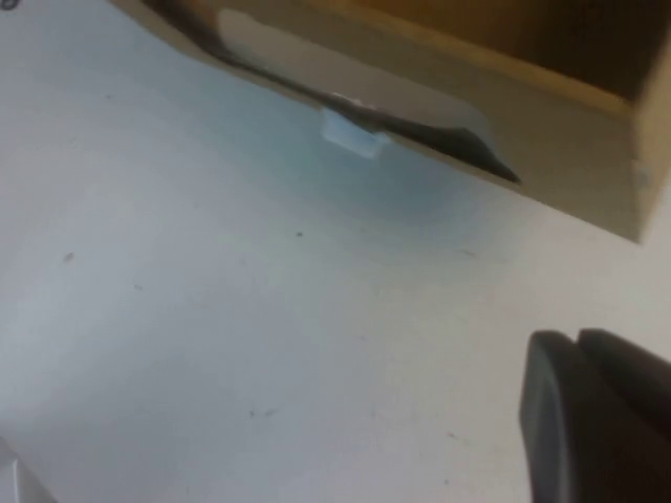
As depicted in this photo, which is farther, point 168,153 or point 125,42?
point 125,42

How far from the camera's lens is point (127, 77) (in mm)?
563

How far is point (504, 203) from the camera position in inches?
15.85

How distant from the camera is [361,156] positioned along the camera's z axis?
17.76 inches

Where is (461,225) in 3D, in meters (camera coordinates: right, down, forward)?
(0.086, -0.021, 0.406)

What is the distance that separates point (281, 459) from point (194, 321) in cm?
11.6

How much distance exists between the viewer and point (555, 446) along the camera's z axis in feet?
0.322

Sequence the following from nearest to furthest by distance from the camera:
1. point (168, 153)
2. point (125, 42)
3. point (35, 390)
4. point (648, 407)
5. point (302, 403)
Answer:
point (648, 407) < point (302, 403) < point (35, 390) < point (168, 153) < point (125, 42)

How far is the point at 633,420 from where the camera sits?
83 mm

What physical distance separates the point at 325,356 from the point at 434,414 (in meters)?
0.077

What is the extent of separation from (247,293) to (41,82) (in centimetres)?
32.8

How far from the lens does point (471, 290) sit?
387 mm

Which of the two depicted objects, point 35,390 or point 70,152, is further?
point 70,152

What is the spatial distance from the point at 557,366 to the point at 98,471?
38.7 cm

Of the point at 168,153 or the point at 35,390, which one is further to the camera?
the point at 168,153

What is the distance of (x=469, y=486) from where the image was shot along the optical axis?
1.127 ft

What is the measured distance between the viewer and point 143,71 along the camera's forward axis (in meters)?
0.560

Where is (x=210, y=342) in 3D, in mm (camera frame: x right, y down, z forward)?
(-79, 57, 429)

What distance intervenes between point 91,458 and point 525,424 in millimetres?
372

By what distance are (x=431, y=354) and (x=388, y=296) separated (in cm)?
4.7

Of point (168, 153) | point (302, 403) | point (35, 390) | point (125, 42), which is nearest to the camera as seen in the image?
point (302, 403)

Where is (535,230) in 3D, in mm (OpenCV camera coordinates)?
(127, -18, 389)

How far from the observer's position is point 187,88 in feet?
1.751
